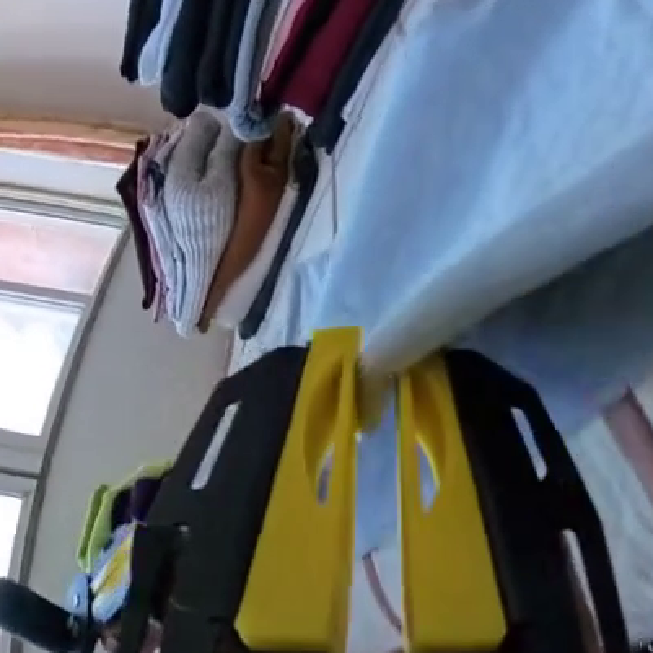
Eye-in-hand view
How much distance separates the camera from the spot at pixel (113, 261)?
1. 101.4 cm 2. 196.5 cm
2
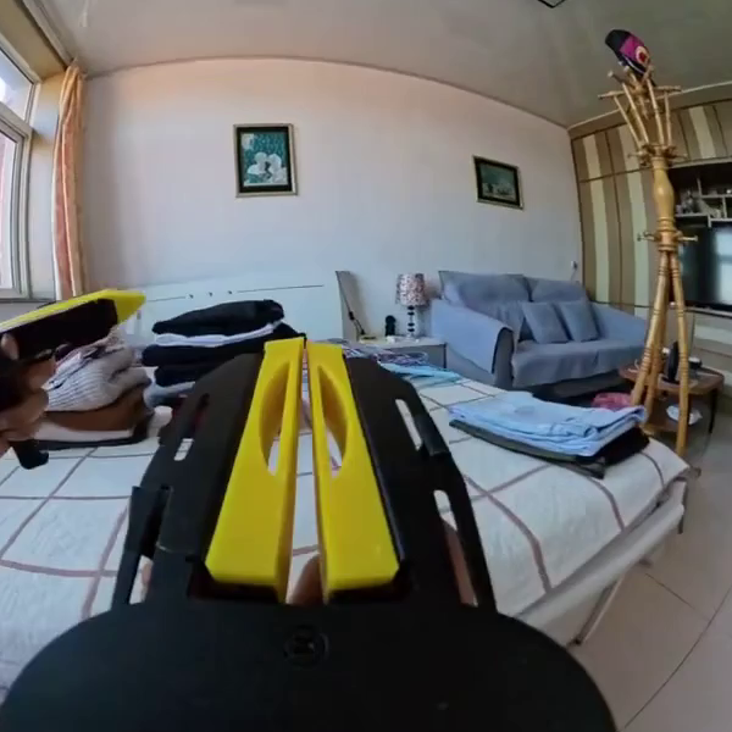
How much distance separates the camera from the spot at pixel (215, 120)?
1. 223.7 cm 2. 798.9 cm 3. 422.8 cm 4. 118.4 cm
1
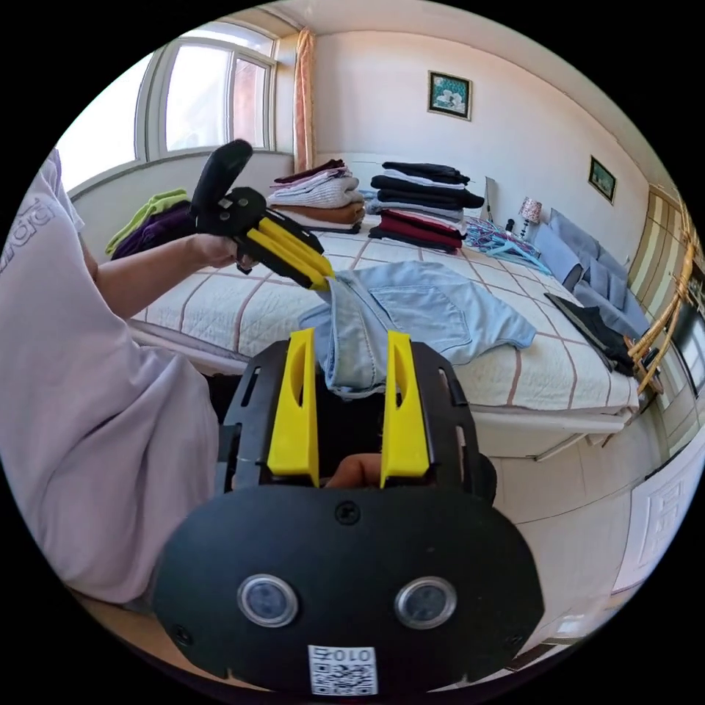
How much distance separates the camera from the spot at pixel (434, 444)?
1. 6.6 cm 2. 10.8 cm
1
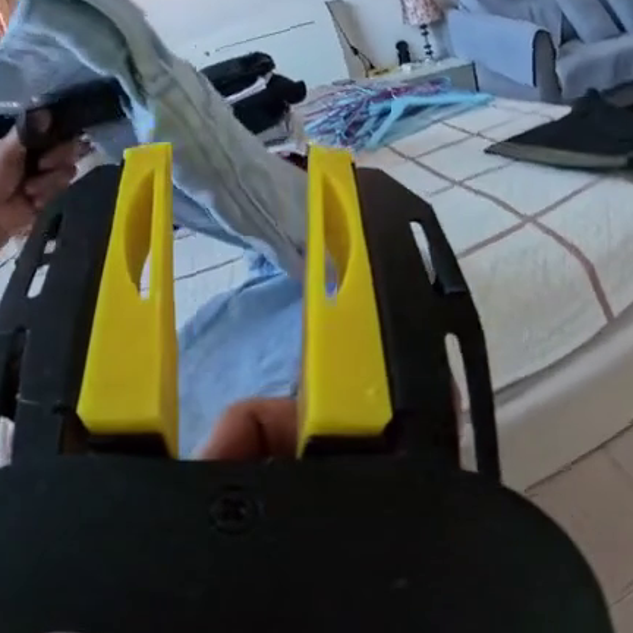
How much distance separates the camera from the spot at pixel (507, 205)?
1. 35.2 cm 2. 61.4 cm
2
